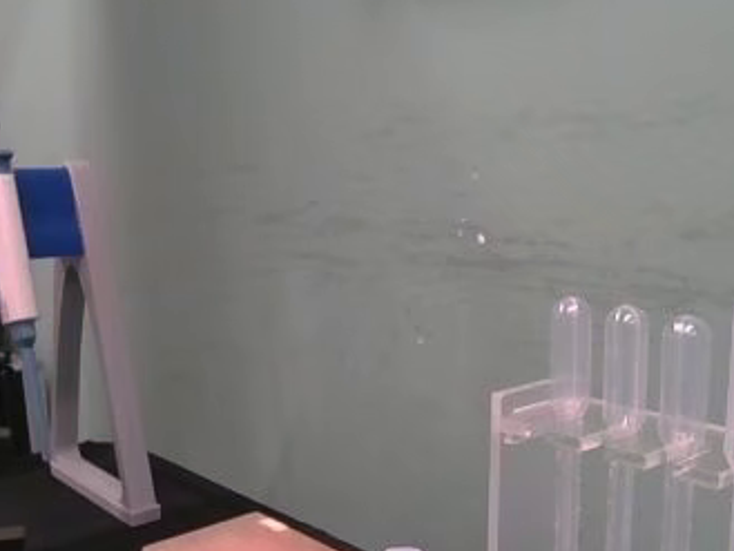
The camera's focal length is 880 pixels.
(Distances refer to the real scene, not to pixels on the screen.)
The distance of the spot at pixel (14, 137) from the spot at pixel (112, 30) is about 0.47 meters.
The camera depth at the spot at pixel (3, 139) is 1.74 meters.
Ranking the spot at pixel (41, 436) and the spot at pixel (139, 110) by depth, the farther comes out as the spot at pixel (139, 110).
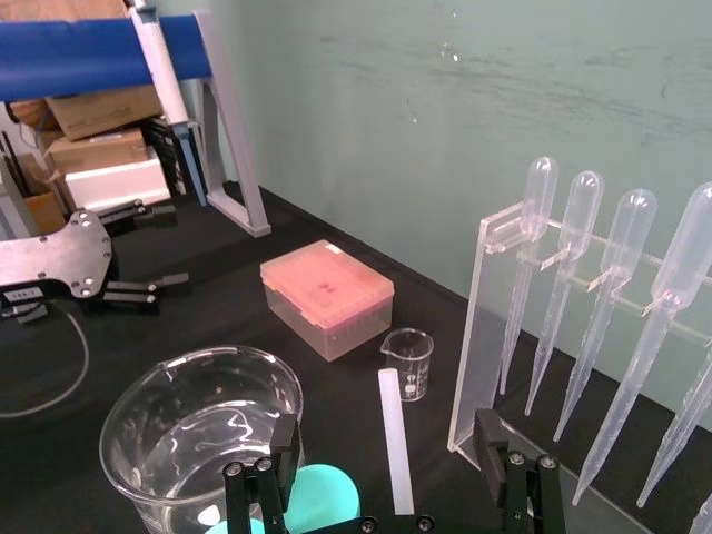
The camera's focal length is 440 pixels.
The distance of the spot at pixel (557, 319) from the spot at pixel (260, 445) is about 0.19 meters.
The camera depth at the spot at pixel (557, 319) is 0.23 meters.
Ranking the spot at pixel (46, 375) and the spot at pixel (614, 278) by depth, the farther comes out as the spot at pixel (46, 375).
